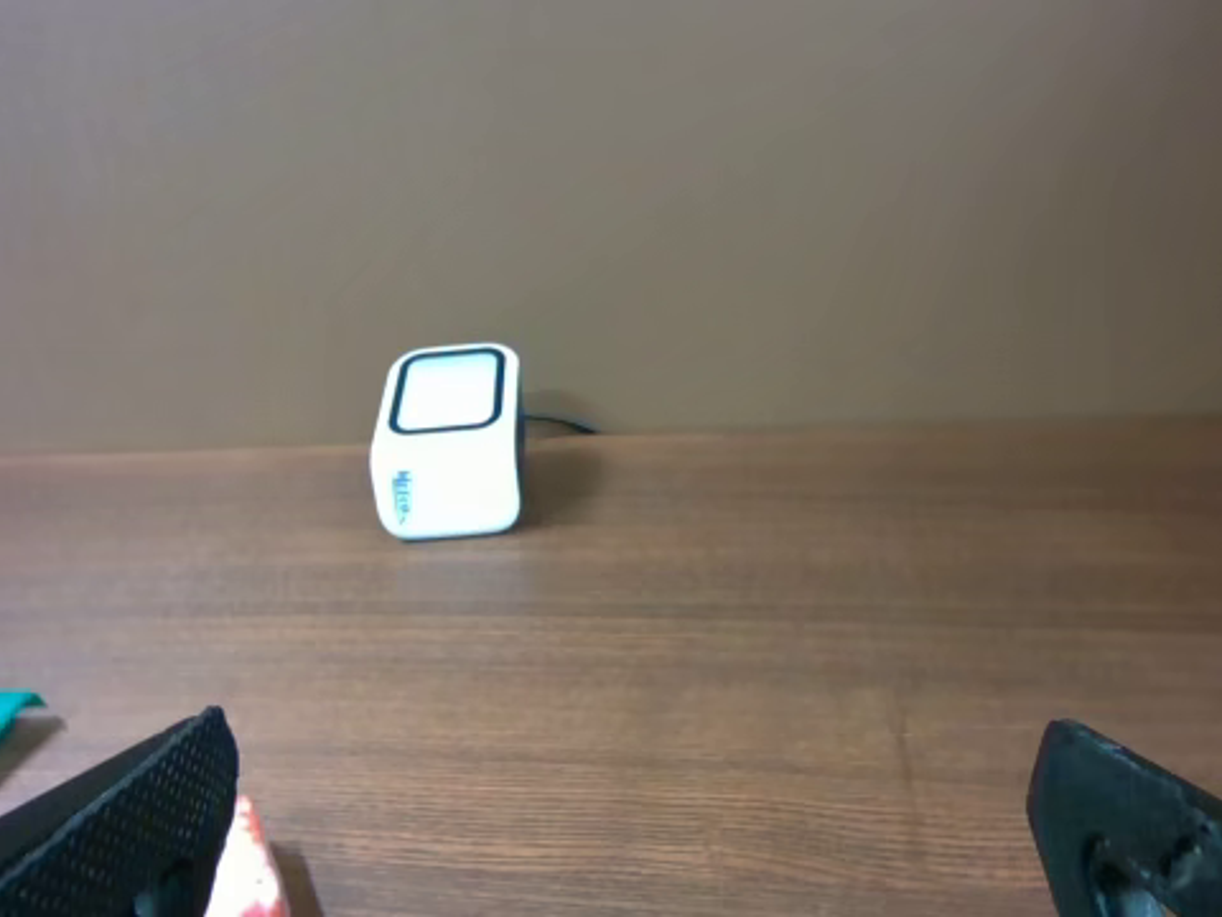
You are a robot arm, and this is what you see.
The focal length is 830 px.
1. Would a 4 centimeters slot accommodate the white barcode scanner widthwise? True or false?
False
